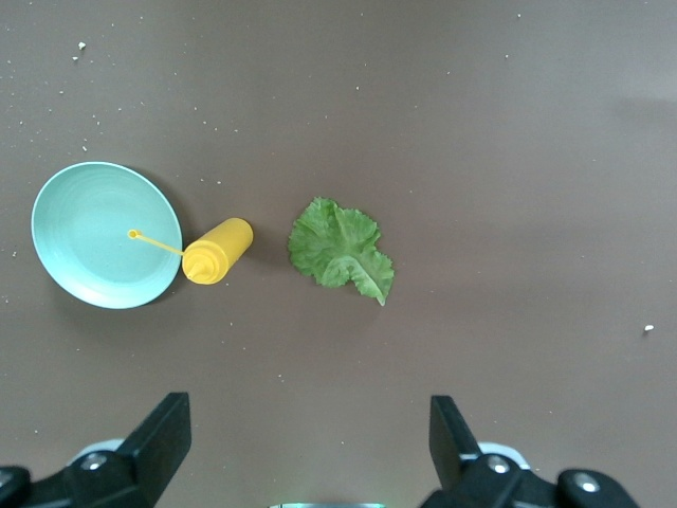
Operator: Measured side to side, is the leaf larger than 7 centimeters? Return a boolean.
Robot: true
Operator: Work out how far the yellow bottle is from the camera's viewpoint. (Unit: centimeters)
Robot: about 41.2 centimeters
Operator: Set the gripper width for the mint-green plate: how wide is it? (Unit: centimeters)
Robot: about 19.7 centimeters
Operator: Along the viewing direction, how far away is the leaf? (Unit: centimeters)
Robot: about 55.3 centimeters
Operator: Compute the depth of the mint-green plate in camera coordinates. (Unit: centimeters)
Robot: about 54.7 centimeters
